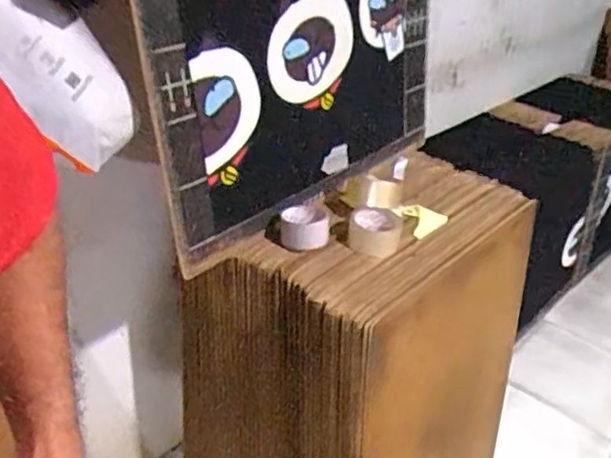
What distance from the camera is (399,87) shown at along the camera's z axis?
1368mm

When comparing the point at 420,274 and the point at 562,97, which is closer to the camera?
the point at 420,274

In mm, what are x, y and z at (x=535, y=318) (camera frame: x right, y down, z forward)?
(785, 305, 2150)

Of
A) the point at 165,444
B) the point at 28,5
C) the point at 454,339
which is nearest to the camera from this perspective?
the point at 28,5

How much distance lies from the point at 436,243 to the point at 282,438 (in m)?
0.486

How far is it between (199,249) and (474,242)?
20.78 inches

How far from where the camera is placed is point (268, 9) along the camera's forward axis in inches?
41.45

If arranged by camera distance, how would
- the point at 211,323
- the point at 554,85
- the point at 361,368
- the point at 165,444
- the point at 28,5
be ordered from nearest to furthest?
the point at 28,5 → the point at 361,368 → the point at 211,323 → the point at 165,444 → the point at 554,85

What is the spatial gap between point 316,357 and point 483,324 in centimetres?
33.8

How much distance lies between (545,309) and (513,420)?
0.534 metres

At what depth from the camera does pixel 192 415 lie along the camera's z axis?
1.432 metres

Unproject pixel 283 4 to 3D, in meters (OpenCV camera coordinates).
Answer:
(-0.036, -0.380, 1.061)

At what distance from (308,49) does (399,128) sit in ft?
1.285

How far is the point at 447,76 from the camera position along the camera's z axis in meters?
2.323

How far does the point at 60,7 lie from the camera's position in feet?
2.589

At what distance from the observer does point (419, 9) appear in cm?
141.7

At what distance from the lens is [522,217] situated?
1326 millimetres

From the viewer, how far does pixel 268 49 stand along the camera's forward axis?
3.526 ft

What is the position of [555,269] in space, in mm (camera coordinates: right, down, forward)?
(899, 145, 2260)

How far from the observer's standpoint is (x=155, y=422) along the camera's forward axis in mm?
1517

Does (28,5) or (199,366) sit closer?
(28,5)

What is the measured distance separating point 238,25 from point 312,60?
0.152 metres

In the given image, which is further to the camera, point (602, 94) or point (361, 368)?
point (602, 94)
